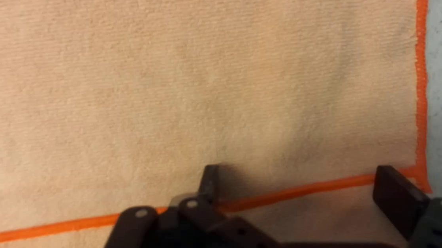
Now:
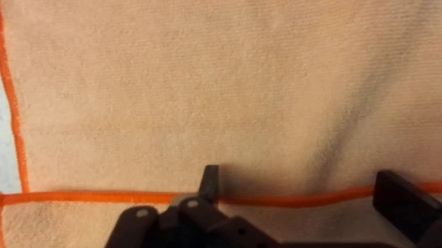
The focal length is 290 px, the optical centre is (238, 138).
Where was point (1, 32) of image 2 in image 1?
out of view
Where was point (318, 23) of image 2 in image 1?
out of view
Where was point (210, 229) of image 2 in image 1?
on the gripper
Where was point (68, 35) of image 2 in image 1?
out of view
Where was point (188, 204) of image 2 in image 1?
on the gripper
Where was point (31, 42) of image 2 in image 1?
out of view
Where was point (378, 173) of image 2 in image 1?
on the gripper
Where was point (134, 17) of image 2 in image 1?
out of view
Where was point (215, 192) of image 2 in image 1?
on the gripper
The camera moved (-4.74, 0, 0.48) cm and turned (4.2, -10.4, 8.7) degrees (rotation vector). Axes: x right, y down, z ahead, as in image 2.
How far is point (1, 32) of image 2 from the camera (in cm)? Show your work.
Match in image 1: out of view, so can't triangulate
Estimated depth ≈ 17.4 cm
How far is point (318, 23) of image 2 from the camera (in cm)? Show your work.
Match in image 1: out of view, so can't triangulate
Estimated depth ≈ 15.1 cm
